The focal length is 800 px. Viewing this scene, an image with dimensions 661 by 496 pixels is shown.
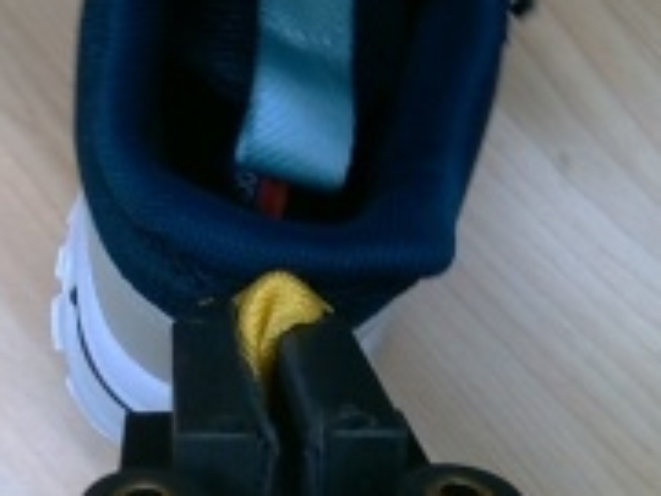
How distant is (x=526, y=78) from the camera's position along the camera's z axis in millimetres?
236

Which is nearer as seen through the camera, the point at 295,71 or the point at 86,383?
the point at 295,71

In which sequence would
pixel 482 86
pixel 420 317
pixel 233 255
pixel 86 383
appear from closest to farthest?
pixel 233 255
pixel 482 86
pixel 86 383
pixel 420 317

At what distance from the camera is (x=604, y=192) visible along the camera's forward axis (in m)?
0.24

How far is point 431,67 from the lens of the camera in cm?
15.2

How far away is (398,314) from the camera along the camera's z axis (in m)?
0.22

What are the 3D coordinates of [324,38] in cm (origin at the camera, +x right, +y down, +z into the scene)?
(-0.2, -4.1, 16.3)

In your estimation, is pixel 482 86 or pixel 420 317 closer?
pixel 482 86

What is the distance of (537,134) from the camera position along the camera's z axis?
0.23 metres

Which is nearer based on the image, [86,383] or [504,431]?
[86,383]

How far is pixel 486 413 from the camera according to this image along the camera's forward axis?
0.22 meters

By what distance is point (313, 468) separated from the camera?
0.246 feet

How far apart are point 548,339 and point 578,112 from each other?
0.208 feet

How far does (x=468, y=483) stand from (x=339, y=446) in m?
0.01

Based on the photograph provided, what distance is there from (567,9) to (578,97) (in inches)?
0.98

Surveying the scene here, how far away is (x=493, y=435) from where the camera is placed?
0.735 feet

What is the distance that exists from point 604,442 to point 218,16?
0.16 m

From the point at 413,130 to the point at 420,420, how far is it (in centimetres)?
9.5

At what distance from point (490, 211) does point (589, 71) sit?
0.05m

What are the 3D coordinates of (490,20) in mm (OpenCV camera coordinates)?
(23, -34, 127)

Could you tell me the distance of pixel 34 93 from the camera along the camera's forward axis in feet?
0.68

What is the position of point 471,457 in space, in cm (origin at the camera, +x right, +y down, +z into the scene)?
(3.7, 5.7, 22.2)

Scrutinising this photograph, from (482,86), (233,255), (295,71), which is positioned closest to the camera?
(233,255)
